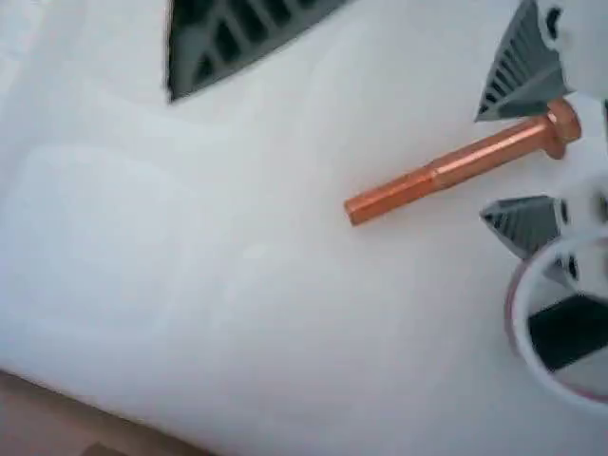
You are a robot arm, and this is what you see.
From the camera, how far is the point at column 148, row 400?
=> About 27.5 cm
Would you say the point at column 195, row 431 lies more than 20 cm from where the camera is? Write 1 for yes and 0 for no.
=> 1
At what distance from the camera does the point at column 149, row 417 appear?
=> About 27.4 cm
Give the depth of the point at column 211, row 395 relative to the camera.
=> About 27.9 cm
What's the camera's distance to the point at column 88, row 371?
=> About 27.6 cm
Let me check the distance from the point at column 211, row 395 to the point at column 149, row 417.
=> About 4.0 cm
